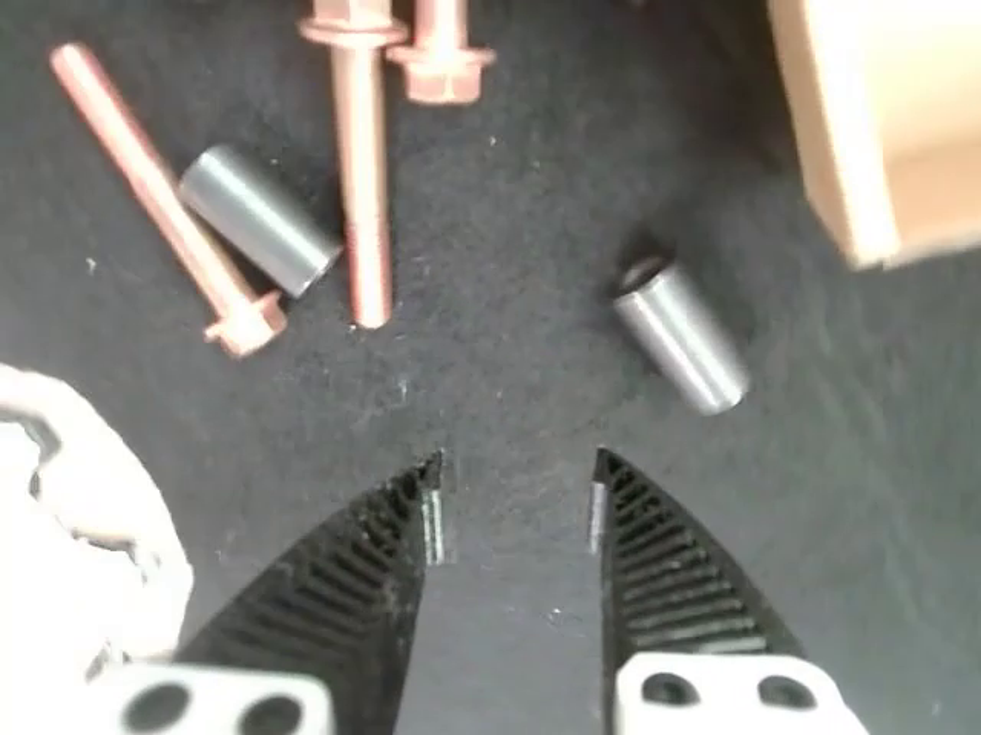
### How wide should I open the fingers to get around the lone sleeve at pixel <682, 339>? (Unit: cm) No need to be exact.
2 centimetres

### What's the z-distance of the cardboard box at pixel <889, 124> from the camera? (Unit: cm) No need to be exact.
15 centimetres

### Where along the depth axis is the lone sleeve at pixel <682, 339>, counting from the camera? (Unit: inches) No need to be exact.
7 inches

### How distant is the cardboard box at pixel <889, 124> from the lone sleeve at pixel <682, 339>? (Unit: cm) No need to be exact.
6 centimetres

